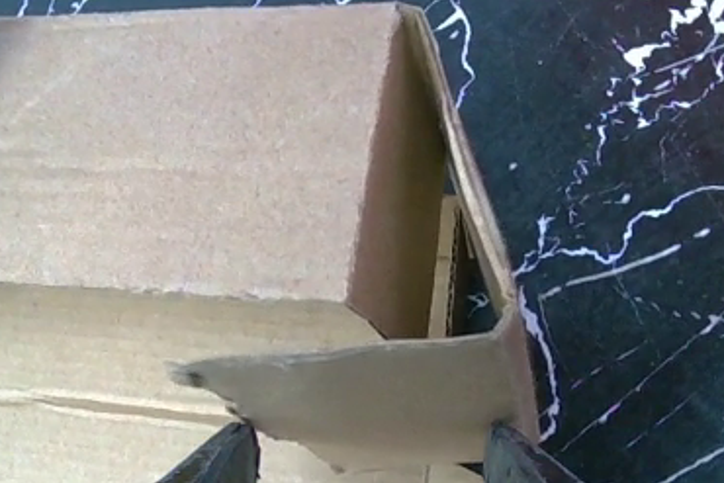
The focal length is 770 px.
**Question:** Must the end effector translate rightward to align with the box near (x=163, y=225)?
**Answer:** no

